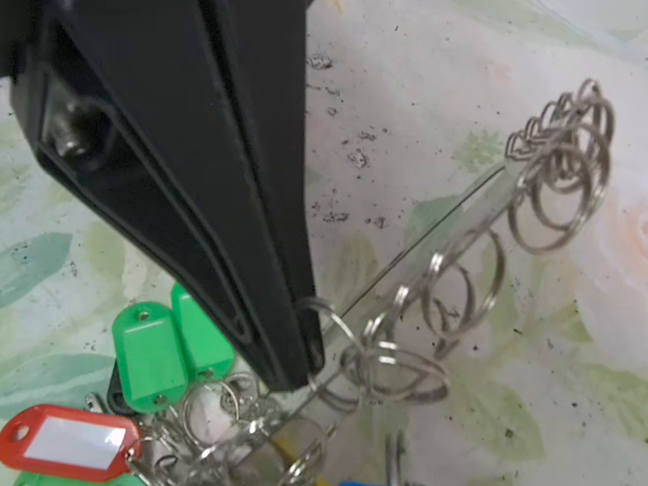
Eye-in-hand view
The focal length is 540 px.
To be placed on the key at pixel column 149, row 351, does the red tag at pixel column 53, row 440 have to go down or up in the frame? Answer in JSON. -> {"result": "up"}
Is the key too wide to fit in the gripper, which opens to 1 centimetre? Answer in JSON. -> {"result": true}
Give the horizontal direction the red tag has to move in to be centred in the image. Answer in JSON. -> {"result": "right"}
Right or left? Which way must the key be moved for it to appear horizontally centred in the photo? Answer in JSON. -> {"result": "right"}
